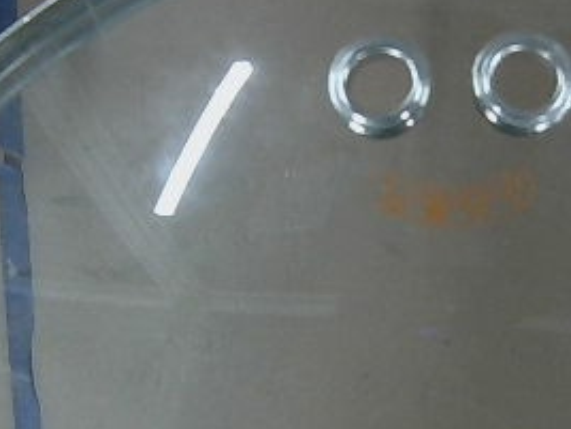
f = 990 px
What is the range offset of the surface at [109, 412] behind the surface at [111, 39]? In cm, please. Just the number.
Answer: 8.0
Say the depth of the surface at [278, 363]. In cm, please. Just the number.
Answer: 32.7
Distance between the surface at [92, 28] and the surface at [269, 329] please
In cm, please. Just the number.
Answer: 15.3
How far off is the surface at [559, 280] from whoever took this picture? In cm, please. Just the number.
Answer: 29.6
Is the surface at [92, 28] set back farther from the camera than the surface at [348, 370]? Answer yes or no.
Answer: No
